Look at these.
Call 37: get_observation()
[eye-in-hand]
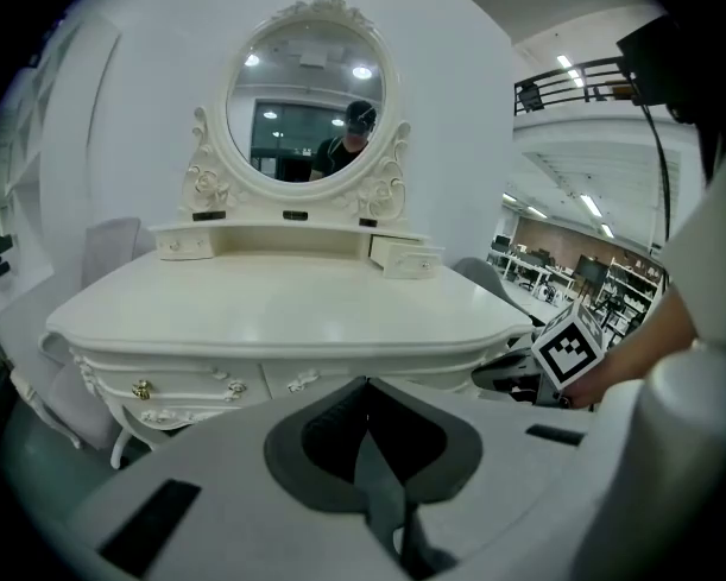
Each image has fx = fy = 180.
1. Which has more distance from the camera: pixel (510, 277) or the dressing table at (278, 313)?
pixel (510, 277)
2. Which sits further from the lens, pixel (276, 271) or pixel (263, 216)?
pixel (263, 216)
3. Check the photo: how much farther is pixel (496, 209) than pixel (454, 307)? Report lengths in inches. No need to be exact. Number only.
13
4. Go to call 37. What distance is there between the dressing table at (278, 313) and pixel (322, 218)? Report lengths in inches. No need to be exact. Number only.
14
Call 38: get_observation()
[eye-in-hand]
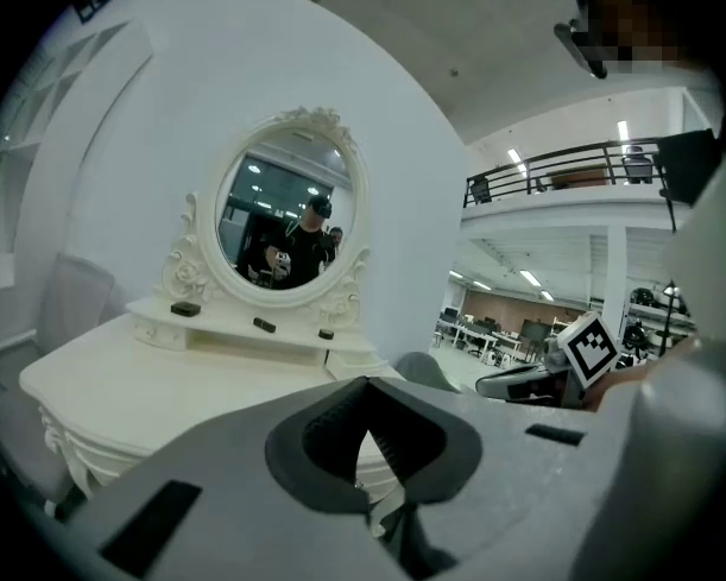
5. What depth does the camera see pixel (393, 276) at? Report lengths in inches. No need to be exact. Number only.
29
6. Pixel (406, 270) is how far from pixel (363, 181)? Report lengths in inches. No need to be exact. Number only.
16
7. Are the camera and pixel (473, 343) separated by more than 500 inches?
no
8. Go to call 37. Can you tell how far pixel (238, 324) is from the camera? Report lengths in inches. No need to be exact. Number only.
7
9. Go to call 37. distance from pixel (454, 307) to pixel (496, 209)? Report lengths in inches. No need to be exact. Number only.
26
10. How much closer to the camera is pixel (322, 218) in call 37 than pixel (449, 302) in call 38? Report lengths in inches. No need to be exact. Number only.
210
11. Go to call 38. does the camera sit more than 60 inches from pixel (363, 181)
no
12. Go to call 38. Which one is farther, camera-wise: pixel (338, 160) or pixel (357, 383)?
pixel (338, 160)
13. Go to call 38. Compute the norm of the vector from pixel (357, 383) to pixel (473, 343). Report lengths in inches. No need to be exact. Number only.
258
